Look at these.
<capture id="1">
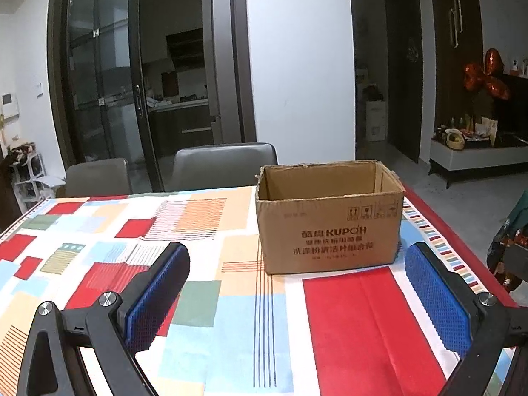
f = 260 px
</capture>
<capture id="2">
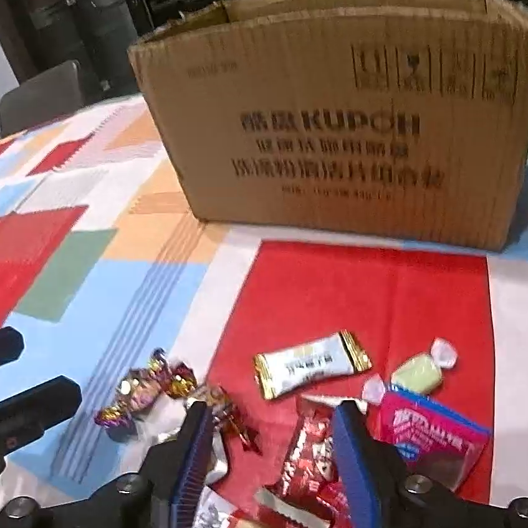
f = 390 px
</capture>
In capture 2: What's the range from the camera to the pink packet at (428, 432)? 15.1 centimeters
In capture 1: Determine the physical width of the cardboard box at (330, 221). 22.5 centimeters
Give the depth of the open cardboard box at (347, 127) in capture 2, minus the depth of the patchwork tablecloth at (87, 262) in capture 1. -24.0 centimeters
